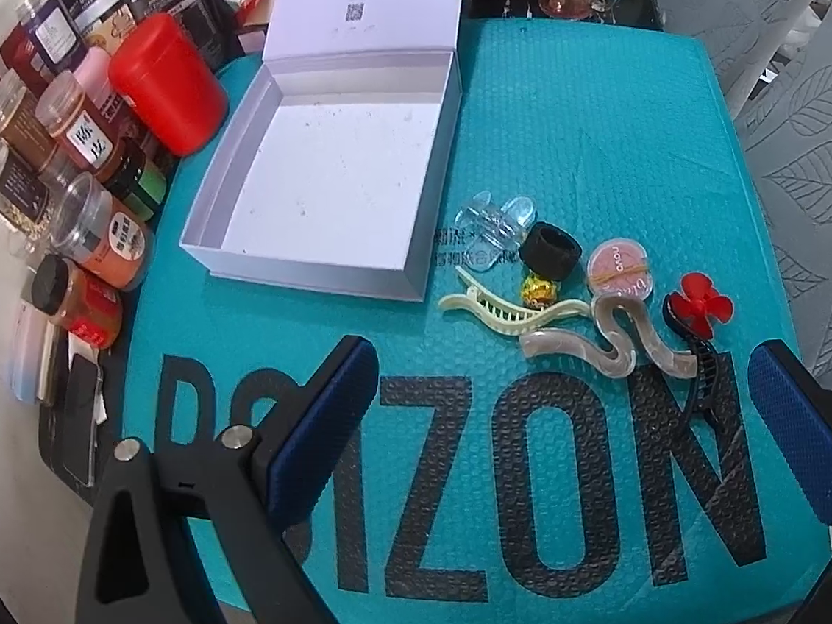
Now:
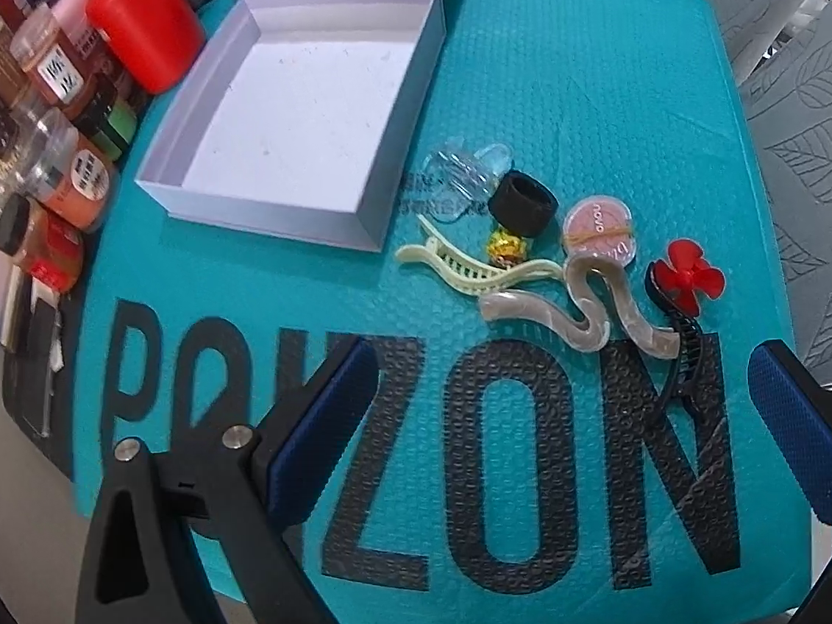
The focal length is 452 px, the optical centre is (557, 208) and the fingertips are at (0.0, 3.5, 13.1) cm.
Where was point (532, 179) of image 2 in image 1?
[557, 228]
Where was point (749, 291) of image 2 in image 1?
[756, 313]
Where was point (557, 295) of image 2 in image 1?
[586, 330]
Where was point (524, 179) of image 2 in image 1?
[550, 230]
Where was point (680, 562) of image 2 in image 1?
[711, 557]
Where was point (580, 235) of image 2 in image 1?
[603, 276]
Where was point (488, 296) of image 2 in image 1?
[527, 336]
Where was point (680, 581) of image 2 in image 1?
[713, 574]
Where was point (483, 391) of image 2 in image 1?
[527, 419]
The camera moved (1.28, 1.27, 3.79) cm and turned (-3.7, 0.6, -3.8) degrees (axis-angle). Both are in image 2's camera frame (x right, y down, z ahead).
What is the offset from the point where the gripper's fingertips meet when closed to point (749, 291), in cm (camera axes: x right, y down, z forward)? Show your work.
Same point in image 1: (756, 313)
Lens distortion: too large to triangulate
Depth by eye ≈ 30.8 cm
Right of the camera ≈ 14.1 cm
Down from the camera ≈ 6.1 cm
From the fingertips = (right, down, depth) − fingertips = (14.1, 6.1, 30.8) − (0.0, 3.5, 13.1) = (14.1, 2.6, 17.7) cm
Would the fingertips close on that exact spot? no
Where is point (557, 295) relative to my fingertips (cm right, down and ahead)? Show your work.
Same point in image 1: (586, 330)
Lens distortion: small
Without the rotation = (586, 330) rotated by (3.7, -0.6, 3.8) degrees = (574, 301)
Parallax in x = 574 − 557 = 17 px
Pixels from centre = 574 − 557 = 17 px
Depth = (focal length × move right − pixels from centre × move ahead) ÷ parallax = (452 × 1.28 − 17 × 3.79) ÷ 17 = (578.56 − 64.43) ÷ 17 = 514.13 ÷ 17 = 30.2 cm
Right of the camera = (x − centre x) × depth ÷ focal length = (557 − 557) × 30.2 ÷ 452 = 0.0 cm
Down from the camera = (y − centre y) × depth ÷ focal length = (295 − 208) × 30.2 ÷ 452 = 5.8 cm
From the fingertips = (right, down, depth) − fingertips = (0.0, 5.8, 30.2) − (0.0, 3.5, 13.1) = (0.0, 2.3, 17.1) cm
Would the fingertips close on that exact spot? no
